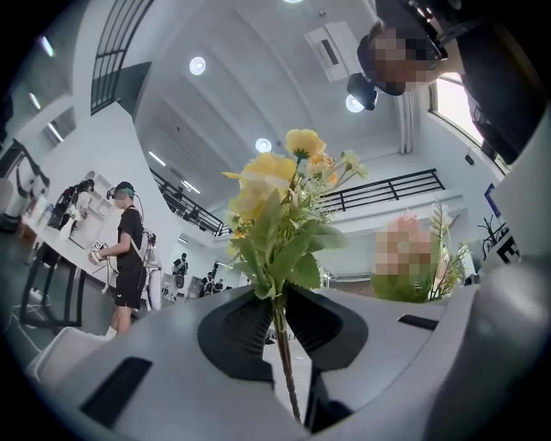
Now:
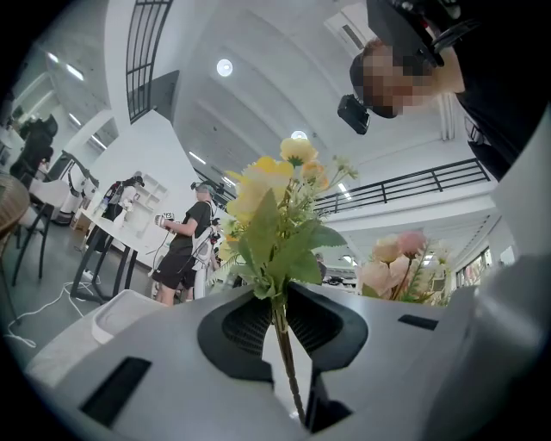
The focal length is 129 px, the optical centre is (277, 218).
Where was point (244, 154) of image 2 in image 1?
[206, 157]
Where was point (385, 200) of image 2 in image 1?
[343, 208]
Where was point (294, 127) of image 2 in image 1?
[259, 134]
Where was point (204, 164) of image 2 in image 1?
[163, 166]
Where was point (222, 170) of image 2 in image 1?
[182, 173]
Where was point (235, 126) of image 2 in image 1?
[199, 127]
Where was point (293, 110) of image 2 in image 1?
[260, 117]
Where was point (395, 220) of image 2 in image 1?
[354, 227]
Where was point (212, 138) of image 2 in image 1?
[174, 138]
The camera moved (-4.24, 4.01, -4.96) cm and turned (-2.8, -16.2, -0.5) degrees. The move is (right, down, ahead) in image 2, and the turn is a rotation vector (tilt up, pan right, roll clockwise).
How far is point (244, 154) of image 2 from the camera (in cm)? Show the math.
Match in image 1: (206, 157)
Lens distortion: too large to triangulate
Depth ≈ 584.2 cm
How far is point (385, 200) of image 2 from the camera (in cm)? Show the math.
Match in image 1: (343, 208)
Lens distortion: too large to triangulate
Depth ≈ 227.1 cm
